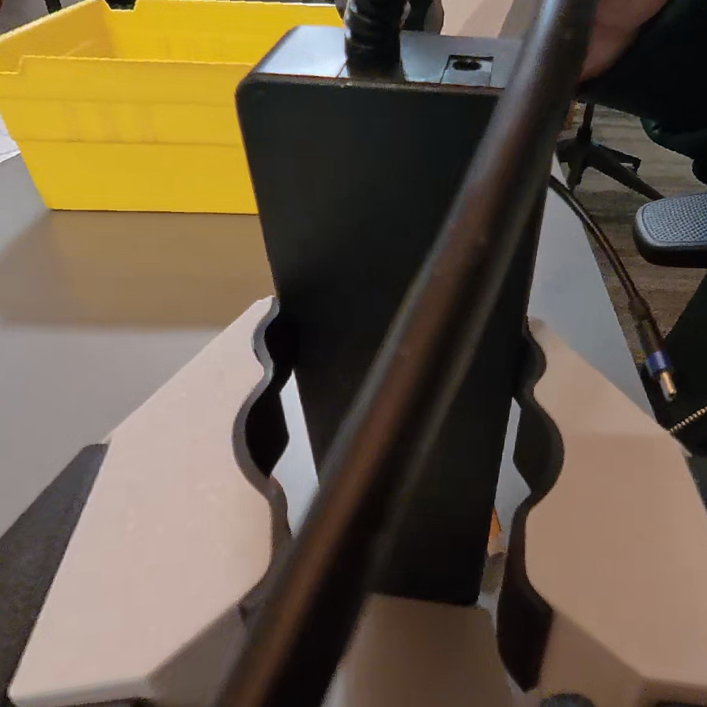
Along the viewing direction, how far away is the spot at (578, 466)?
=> About 8.7 cm.
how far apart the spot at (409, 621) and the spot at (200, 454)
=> About 14.1 cm.
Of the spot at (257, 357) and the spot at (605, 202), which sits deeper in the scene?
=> The spot at (605, 202).
